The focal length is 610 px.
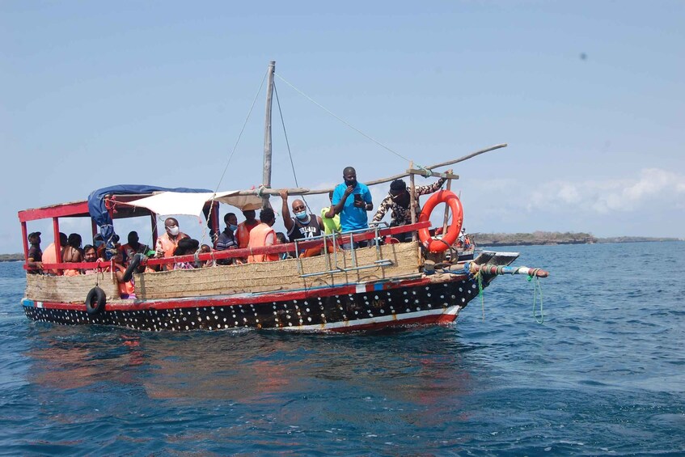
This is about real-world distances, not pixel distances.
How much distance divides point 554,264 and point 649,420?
37940 millimetres

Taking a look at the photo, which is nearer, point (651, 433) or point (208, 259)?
point (651, 433)

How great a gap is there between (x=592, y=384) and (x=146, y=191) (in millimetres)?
10100

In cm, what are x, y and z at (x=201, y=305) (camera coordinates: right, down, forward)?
(-268, 146, 1152)

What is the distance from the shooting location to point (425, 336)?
10438 millimetres

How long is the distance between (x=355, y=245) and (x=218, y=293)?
2.81 meters

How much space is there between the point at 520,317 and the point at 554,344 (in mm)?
4198

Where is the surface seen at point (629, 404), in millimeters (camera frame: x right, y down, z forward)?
(3139, 1919, 6625)

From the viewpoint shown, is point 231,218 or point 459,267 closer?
point 459,267

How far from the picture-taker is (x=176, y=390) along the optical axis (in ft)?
25.6

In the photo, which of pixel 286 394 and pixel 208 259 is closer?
pixel 286 394

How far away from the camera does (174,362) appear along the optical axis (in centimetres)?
945

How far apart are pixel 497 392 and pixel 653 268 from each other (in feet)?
95.1

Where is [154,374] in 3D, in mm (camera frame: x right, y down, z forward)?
(-2709, 2114, 8750)

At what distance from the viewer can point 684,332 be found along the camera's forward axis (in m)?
11.4

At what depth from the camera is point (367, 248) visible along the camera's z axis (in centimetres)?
1022

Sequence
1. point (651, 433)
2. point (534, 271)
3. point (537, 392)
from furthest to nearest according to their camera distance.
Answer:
point (534, 271)
point (537, 392)
point (651, 433)

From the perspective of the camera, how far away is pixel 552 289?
22.4 meters

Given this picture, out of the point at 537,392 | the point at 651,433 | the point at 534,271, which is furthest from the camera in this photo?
the point at 534,271

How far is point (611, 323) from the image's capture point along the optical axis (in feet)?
42.5

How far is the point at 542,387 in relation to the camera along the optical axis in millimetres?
7293

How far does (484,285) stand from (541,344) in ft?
4.88

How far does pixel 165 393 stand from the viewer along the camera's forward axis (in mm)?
7695
